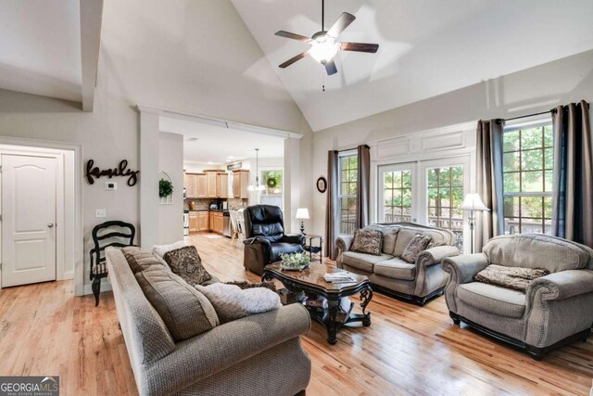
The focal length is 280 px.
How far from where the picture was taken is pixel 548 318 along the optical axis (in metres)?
2.28

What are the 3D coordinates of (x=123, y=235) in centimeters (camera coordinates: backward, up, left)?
(-400, -54, 251)

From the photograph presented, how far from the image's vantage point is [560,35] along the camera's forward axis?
296 cm

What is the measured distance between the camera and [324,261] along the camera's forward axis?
18.7ft

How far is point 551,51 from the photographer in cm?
312

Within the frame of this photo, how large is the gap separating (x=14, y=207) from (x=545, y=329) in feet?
21.2

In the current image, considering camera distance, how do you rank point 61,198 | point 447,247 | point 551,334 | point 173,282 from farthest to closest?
point 61,198 > point 447,247 > point 551,334 > point 173,282

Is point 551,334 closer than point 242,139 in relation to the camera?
Yes

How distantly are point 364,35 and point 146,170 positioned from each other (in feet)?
12.4

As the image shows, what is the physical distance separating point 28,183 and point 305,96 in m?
4.83

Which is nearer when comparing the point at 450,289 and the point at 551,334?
the point at 551,334

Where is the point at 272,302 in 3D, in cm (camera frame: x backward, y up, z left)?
(-168, -64, 14)

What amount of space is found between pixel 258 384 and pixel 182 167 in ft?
16.4

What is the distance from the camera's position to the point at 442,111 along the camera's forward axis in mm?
4172

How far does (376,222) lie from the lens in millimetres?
5270

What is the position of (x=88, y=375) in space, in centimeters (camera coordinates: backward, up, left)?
(-211, -136, 159)

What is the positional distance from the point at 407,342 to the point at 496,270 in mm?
1256

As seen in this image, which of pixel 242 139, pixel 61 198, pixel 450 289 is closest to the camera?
pixel 450 289

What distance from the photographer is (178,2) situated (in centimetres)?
418

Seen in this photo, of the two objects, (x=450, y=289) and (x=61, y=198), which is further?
(x=61, y=198)

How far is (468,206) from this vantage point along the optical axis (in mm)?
3521

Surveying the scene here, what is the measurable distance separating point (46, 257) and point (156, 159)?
2288mm

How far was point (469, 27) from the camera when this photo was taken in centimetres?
329
